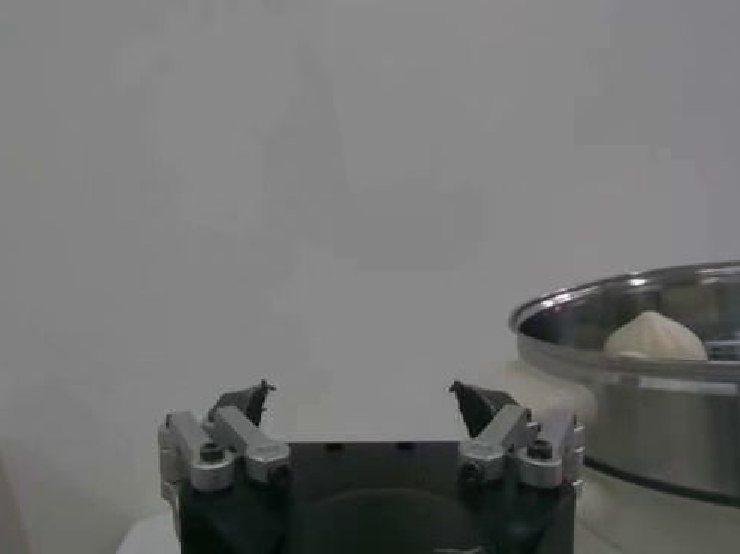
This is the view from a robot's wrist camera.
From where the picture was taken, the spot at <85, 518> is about 65.6 cm away.
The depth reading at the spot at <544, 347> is 33.5 cm.
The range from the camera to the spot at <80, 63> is 57.2 cm.
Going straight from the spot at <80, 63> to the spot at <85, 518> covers 60.1 cm.
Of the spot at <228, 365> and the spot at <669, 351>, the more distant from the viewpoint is the spot at <228, 365>.
